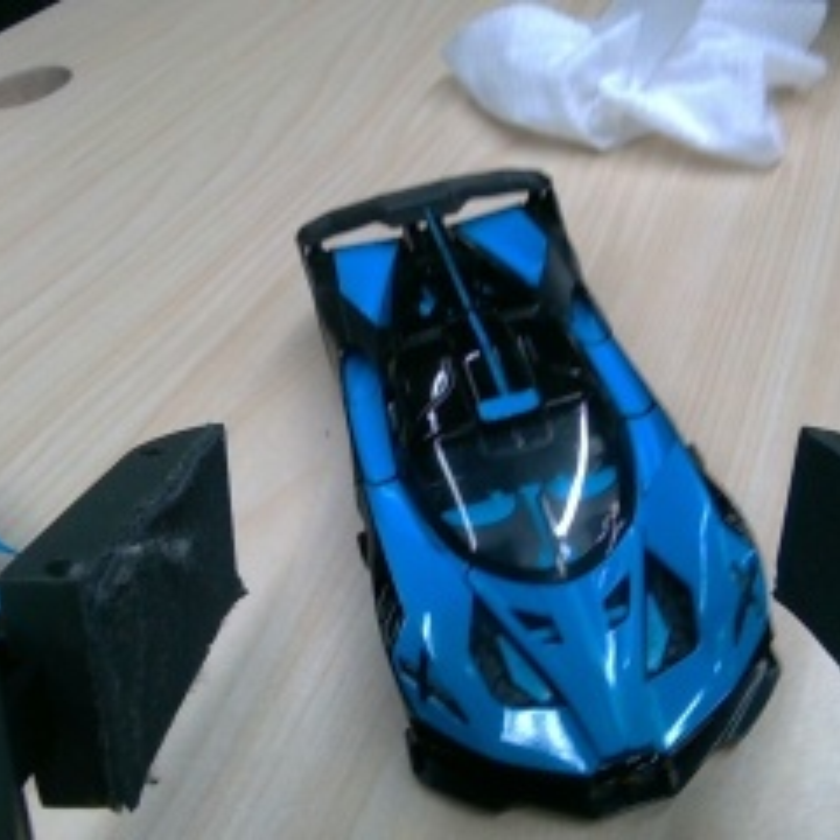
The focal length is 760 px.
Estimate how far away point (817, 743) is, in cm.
12.9
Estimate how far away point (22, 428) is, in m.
0.207
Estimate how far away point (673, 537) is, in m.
0.133
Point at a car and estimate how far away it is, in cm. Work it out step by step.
Position in the image: (558, 547)
Edges: (363, 536), (693, 455)
Size in the image = sqrt((693 - 363)^2 + (536 - 455)^2) = 340 px
Physical size: about 6.3 cm
Depth = focal length * physical size / size in the image = 760 * 6.3 / 340 = 14.1 cm
